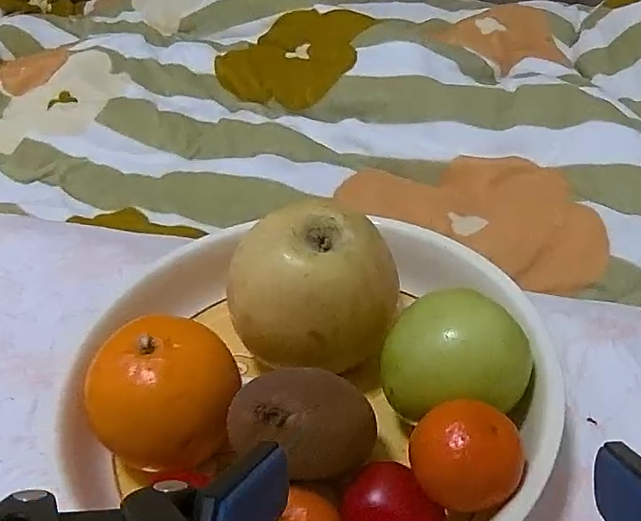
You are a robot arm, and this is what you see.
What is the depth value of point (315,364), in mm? 246 mm
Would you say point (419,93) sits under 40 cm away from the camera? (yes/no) no
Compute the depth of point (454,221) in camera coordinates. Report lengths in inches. 24.7 in
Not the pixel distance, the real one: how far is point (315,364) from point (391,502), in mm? 68 mm
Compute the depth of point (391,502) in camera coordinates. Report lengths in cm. 19.3 cm
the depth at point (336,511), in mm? 198 mm
